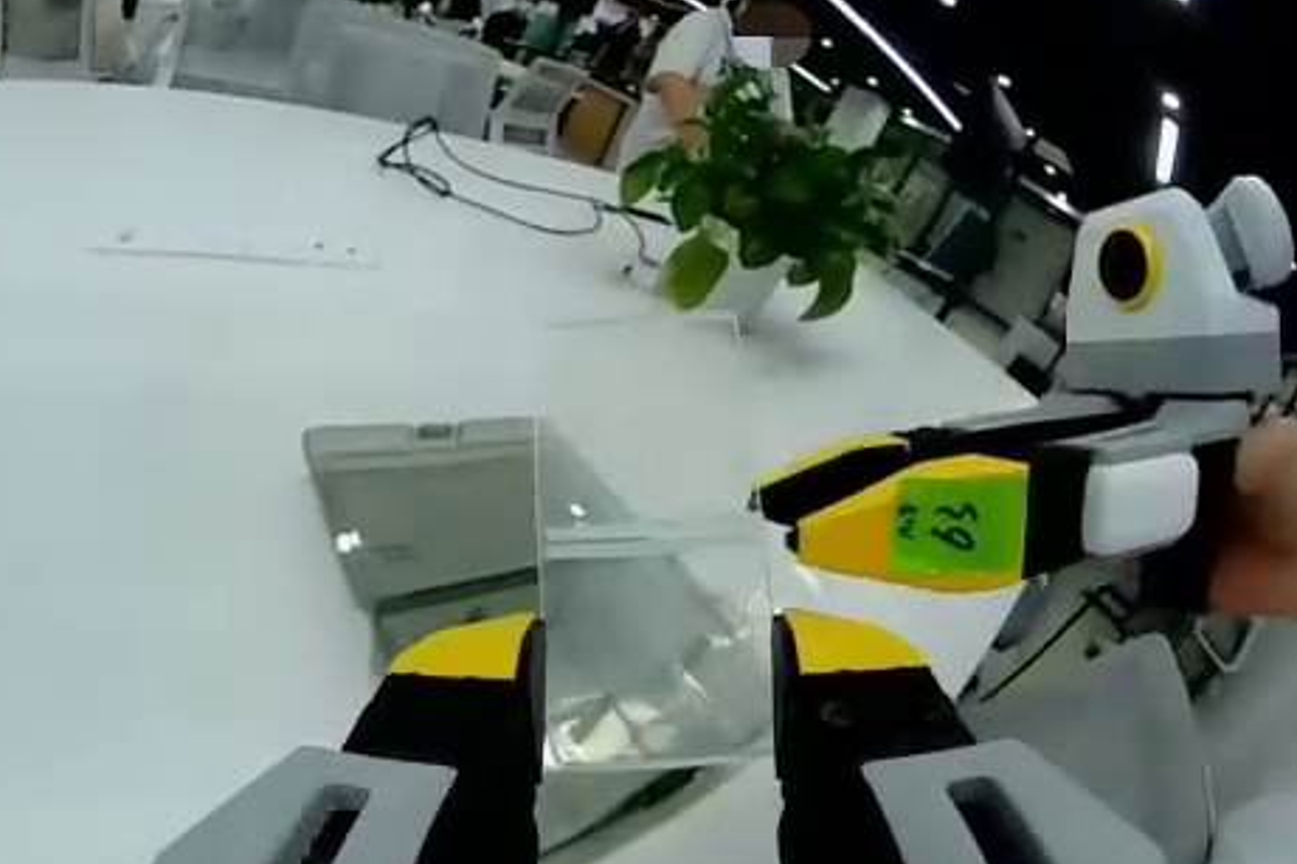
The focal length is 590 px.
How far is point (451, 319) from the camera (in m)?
0.49
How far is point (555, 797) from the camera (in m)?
0.19
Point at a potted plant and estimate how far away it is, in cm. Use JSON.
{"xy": [772, 198], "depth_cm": 63.9}
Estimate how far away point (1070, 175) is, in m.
4.33
